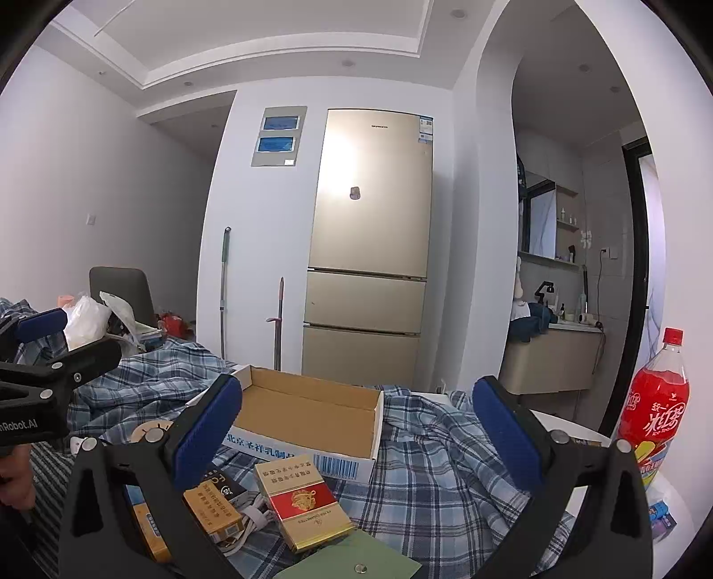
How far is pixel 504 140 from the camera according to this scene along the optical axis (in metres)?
1.177

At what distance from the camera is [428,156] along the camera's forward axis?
3.738ft

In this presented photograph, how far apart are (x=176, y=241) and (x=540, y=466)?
12.398 ft

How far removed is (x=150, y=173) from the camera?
220.6 cm

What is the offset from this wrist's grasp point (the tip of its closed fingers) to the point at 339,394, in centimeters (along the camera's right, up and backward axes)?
(-2.8, -12.7, -31.2)

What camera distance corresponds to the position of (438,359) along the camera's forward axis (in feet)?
5.517

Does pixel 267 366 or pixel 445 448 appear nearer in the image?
pixel 445 448

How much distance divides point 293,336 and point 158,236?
2295mm

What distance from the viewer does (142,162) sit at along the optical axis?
2.030 metres

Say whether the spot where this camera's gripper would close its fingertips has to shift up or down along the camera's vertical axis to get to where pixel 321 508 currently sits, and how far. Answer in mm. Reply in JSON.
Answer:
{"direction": "down", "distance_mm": 143}

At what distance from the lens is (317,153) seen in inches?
65.35

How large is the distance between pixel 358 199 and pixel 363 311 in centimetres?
49.8

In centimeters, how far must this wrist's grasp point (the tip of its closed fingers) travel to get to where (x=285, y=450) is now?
20.3

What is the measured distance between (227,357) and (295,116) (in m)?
1.821

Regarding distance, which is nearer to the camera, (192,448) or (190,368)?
(192,448)

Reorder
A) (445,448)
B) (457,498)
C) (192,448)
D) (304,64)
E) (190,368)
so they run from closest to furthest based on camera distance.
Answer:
(192,448)
(457,498)
(445,448)
(190,368)
(304,64)

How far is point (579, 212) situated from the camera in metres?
1.566

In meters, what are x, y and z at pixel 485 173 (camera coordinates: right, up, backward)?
(0.679, 0.649, -1.208)

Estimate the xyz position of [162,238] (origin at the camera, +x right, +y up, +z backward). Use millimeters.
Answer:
(-2313, 707, -2637)

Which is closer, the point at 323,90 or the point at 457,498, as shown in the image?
the point at 457,498

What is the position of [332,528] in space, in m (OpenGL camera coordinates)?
(-0.019, -0.189, -0.165)

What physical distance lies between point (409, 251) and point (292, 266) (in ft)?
2.751

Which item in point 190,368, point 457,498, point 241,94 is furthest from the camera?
point 241,94

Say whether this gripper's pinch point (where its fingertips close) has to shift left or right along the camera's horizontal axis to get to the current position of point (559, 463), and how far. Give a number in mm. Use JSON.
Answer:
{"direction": "right", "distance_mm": 55}

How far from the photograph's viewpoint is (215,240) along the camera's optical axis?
1732 mm

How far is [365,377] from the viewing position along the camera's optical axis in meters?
1.232

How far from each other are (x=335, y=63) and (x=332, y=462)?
2243 mm
